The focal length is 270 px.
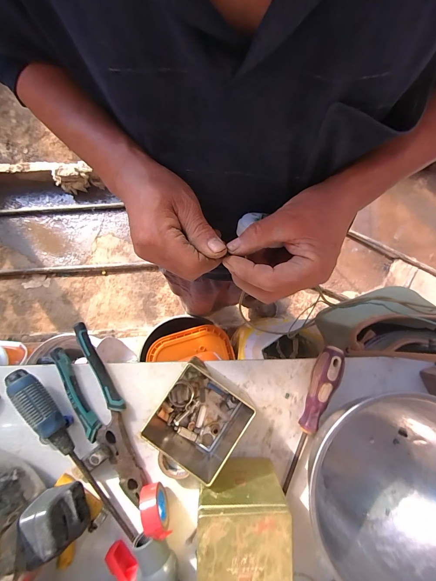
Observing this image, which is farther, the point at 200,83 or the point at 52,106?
the point at 52,106

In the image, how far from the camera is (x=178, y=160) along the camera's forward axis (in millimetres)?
260

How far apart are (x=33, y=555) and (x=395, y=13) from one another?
1.613ft

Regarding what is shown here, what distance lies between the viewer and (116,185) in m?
0.273

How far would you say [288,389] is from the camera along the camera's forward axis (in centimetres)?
34.8

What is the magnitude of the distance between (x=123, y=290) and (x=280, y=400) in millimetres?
1183

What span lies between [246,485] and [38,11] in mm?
449

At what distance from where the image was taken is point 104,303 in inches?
53.81

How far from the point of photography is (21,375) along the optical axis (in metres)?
0.311

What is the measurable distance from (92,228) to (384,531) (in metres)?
1.583

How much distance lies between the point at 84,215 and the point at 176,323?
1047mm

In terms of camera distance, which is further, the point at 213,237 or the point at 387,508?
the point at 387,508

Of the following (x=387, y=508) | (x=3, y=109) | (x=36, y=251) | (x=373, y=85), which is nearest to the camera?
(x=373, y=85)

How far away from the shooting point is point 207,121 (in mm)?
217

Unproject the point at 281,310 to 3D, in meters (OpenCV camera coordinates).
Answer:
(0.310, 0.096, 1.320)

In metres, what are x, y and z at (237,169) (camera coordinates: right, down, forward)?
(0.018, -0.113, 0.253)

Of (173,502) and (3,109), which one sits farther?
(3,109)

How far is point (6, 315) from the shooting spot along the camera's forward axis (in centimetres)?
138.7

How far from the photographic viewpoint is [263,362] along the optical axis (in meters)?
0.353

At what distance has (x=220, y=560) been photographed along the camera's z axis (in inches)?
9.38

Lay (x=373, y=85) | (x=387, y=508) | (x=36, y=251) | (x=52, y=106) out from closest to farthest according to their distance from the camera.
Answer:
1. (x=373, y=85)
2. (x=52, y=106)
3. (x=387, y=508)
4. (x=36, y=251)

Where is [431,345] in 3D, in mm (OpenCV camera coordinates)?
(299, 77, 380)

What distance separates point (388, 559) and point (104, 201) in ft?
5.460
